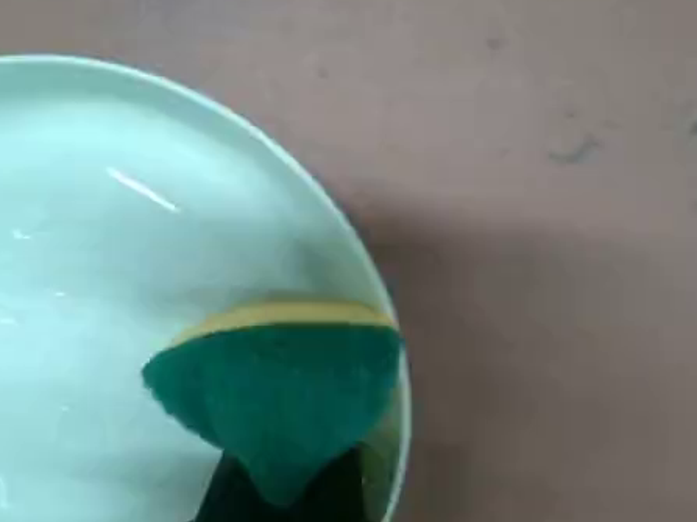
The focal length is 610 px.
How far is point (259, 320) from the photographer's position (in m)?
0.134

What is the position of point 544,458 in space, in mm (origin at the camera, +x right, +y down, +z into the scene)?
(59, 60, 180)

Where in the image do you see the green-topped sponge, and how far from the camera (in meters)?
(275,390), 0.127 meters

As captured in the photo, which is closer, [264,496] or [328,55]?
[264,496]

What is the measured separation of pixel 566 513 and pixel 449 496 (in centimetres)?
3.7

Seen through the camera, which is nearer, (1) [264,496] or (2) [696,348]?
(1) [264,496]

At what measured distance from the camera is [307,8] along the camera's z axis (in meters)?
0.162

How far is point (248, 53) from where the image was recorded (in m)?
0.163

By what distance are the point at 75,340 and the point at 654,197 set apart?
169 mm

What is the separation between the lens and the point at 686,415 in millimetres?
178

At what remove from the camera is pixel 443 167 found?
0.550 ft

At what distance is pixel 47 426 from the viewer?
175mm

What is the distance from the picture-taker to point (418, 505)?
182 mm

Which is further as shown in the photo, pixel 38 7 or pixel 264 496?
pixel 38 7

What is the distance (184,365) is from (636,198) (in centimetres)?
12.8

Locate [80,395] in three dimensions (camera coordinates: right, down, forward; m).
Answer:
(-0.080, 0.040, 0.174)

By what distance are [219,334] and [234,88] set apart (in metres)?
0.072

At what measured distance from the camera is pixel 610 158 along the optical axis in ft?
0.549
